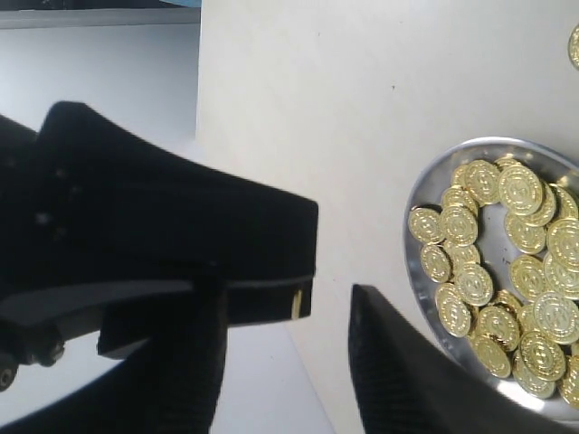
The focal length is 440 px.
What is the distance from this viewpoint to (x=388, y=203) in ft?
1.424

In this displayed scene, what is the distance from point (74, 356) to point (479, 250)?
56.5cm

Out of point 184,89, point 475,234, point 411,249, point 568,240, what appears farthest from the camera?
point 184,89

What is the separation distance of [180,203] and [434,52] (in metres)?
0.298

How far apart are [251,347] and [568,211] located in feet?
1.775

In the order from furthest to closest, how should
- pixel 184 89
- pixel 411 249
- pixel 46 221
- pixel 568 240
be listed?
pixel 184 89 > pixel 411 249 > pixel 568 240 > pixel 46 221

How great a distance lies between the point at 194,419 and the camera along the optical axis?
0.280ft

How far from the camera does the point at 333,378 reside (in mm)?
618

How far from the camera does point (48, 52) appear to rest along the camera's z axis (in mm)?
1077

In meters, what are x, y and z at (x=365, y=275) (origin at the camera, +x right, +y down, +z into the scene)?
(0.087, 0.087, 0.495)

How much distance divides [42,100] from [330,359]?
0.807 metres

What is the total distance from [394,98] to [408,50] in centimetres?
4.2

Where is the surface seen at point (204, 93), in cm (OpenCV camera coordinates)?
(-16.7, -20.9, 90.4)

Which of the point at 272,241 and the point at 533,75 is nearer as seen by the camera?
the point at 272,241

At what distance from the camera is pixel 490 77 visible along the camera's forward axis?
0.307 meters

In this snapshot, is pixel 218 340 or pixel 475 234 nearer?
pixel 218 340

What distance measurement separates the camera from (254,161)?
732mm

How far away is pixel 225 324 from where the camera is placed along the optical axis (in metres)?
0.113

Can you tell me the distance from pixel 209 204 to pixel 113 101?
1.005m

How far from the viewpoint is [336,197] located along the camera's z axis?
518mm

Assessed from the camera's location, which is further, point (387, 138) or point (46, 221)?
point (387, 138)

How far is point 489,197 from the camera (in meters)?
0.321

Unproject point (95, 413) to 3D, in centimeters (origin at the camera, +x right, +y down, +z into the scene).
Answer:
(-2.6, 2.9, 6.1)
